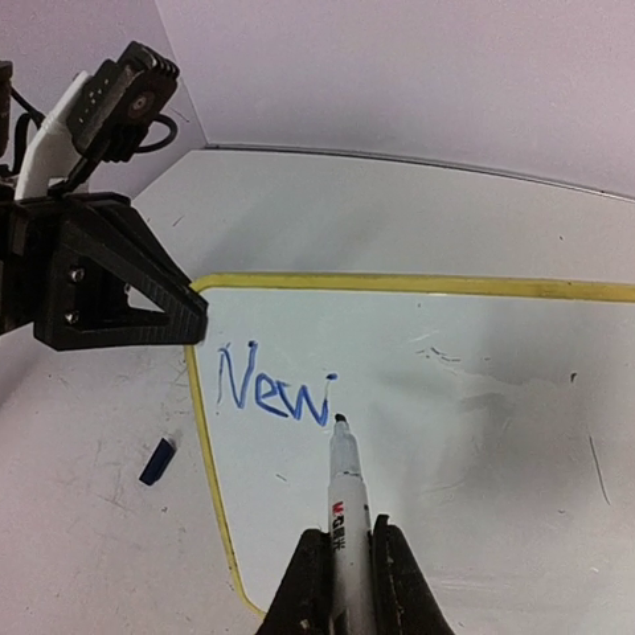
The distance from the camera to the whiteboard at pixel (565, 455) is 15.4 centimetres.
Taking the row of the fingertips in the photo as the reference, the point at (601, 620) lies below it.
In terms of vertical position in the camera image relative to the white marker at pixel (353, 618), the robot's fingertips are further up.
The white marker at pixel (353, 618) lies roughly 3.3 centimetres from the fingertips.
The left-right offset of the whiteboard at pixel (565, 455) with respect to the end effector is 8.0 centimetres to the right.
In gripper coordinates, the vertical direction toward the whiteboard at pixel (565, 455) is down.
